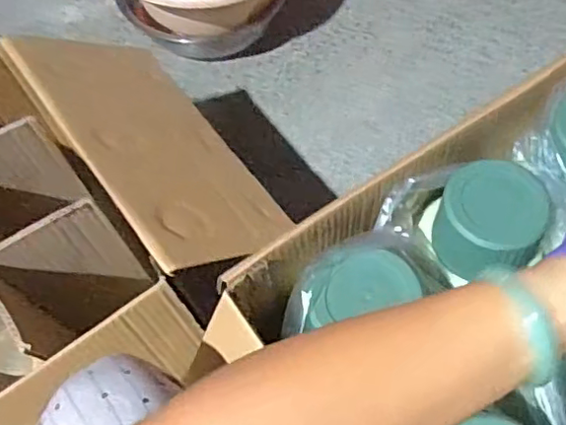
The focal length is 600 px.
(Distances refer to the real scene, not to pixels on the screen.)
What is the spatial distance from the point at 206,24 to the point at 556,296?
1113 mm

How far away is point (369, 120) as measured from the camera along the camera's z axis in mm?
1197

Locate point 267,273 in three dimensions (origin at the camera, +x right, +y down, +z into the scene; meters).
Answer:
(-0.013, 0.057, 0.563)

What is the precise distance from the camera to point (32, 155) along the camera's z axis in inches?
32.12

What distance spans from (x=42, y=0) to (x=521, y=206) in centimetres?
152.1

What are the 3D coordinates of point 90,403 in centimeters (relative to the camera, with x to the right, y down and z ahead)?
(-14.0, 14.2, 46.1)

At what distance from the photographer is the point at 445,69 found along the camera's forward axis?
1255 mm

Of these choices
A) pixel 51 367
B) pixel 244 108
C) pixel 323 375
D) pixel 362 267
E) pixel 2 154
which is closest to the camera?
pixel 323 375

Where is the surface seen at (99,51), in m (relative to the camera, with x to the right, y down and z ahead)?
(-0.240, -0.214, 0.844)

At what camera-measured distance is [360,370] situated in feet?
0.903

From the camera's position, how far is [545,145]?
62.2 cm

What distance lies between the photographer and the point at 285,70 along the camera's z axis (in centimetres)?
127.8

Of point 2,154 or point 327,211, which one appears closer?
point 327,211

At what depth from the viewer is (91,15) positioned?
1.424m

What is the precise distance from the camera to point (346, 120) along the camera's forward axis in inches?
47.20

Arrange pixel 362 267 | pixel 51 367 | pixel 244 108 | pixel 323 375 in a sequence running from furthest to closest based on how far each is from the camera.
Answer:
pixel 244 108 → pixel 51 367 → pixel 362 267 → pixel 323 375

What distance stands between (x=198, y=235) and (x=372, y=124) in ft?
1.994

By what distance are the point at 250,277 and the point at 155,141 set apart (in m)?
0.328

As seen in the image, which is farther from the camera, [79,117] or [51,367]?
[79,117]

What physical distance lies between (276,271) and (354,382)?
299 millimetres

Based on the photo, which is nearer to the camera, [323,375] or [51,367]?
[323,375]

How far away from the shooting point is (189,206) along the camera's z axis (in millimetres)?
718

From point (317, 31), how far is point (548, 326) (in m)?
1.141
